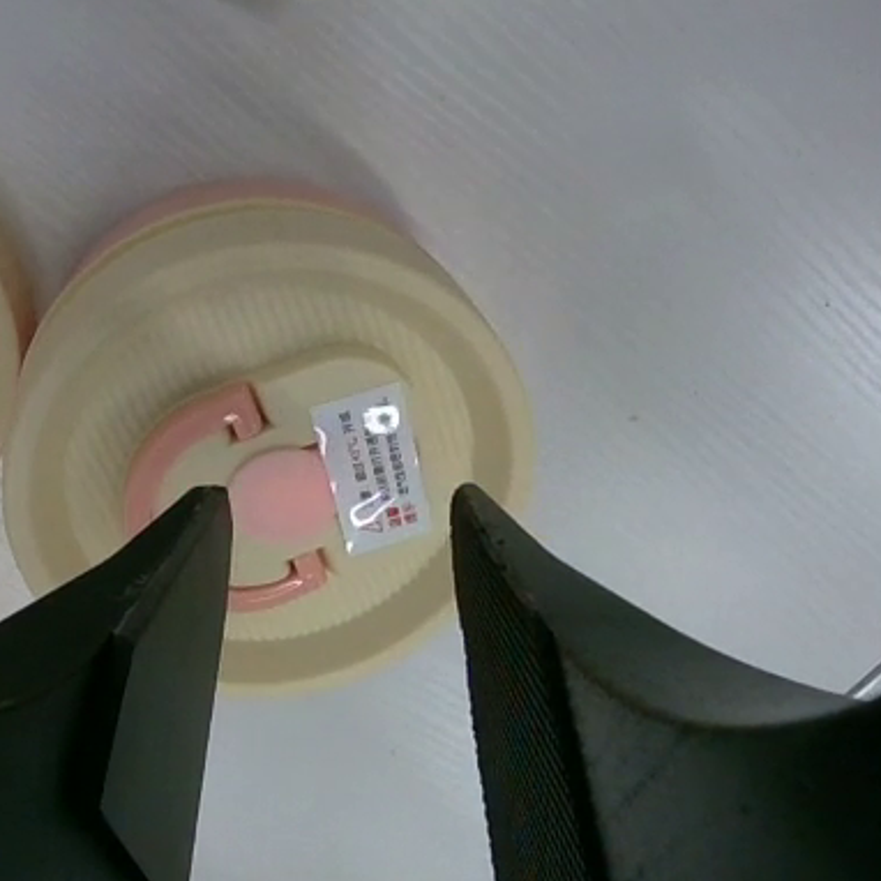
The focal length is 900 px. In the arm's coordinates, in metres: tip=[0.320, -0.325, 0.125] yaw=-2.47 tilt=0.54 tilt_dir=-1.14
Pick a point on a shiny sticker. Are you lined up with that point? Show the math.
Shiny sticker: at (374, 464)
Spot straight below the gripper: (308, 413)
Offset right in the image ≈ 0.015 m
Offset up in the image ≈ -0.013 m
Image right, in the arm's axes = (cos(yaw), sin(yaw)) = (cos(-2.47), sin(-2.47)) = (-0.783, -0.622)
Image up, in the arm's axes = (-sin(yaw), cos(yaw)) = (0.622, -0.783)
Move = offset right · image right + offset up · image up = 0.015 · (-0.783, -0.622) + (-0.013) · (0.622, -0.783) = (-0.020, 0.001) m
New position = tip + move = (0.320, -0.325) + (-0.020, 0.001) = (0.300, -0.324) m
Length of the move = √((-0.020)² + 0.001²) = 0.02002 m
Lined up (within 0.02 m)? 0.02002 ≥ 0.02, so no
